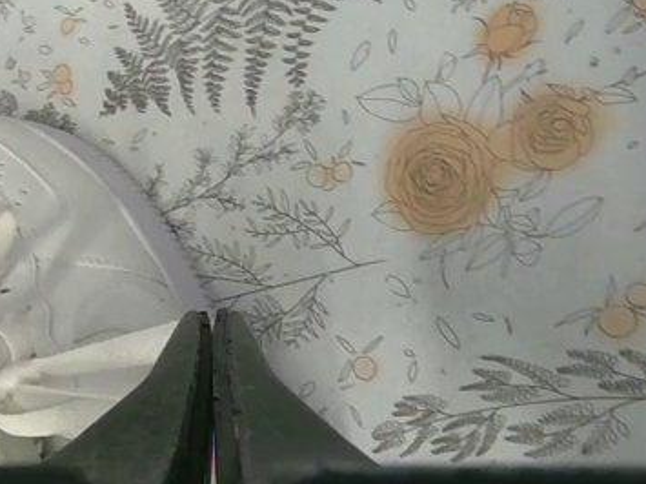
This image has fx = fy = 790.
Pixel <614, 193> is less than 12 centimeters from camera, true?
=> no
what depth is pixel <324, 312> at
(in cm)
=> 31.3
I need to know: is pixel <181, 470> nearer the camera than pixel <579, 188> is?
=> yes
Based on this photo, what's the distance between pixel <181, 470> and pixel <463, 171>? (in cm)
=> 23.0
